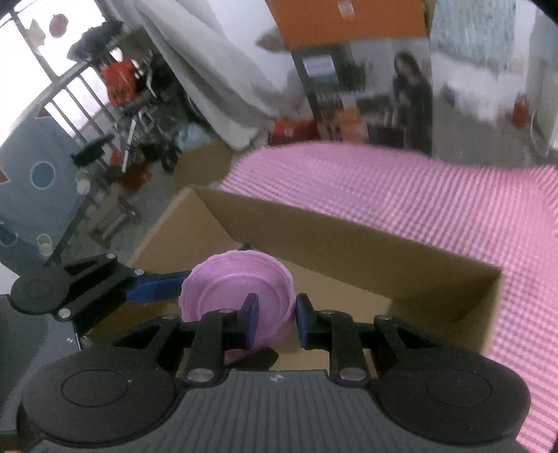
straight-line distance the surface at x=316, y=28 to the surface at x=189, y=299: 77.1 centimetres
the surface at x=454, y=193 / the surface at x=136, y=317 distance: 39.9 centimetres
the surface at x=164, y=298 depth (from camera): 15.6 centimetres
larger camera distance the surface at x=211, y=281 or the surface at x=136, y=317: the surface at x=136, y=317
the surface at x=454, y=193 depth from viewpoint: 26.5 centimetres
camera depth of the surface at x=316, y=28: 55.7 centimetres
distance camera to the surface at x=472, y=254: 22.5 centimetres
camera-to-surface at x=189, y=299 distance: 15.3 centimetres
